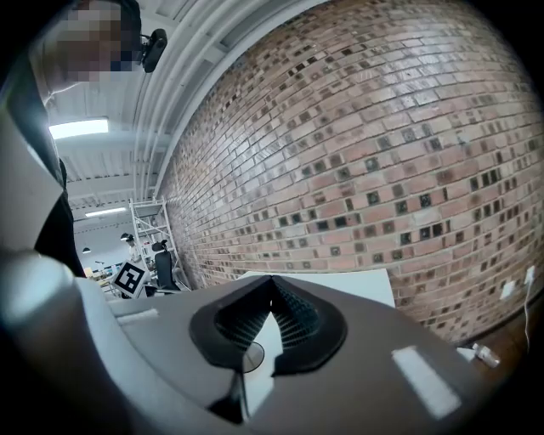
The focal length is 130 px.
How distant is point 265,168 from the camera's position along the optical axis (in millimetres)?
647

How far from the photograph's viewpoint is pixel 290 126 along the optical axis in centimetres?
52.9

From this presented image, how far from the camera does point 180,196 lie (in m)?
1.427

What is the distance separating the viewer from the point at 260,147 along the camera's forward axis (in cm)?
64.1

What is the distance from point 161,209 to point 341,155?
3.141 m

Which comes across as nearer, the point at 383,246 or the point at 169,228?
the point at 383,246

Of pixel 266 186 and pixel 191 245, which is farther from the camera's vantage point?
pixel 191 245

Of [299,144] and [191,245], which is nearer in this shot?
[299,144]

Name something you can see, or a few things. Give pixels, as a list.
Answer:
- cup (247, 358)

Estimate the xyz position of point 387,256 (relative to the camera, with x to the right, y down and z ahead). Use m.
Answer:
(0.450, 0.160, 0.394)

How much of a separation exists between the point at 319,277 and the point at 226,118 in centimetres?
114.0

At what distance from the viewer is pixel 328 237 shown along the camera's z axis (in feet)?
1.726

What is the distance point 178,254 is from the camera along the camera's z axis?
2021mm

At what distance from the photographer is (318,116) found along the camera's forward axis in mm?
451

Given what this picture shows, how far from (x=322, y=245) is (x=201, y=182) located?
1.098 meters

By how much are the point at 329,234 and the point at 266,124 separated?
0.633 metres

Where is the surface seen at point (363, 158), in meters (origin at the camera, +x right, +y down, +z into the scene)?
(0.336, -0.212, 0.396)

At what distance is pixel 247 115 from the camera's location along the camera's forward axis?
65.2 centimetres
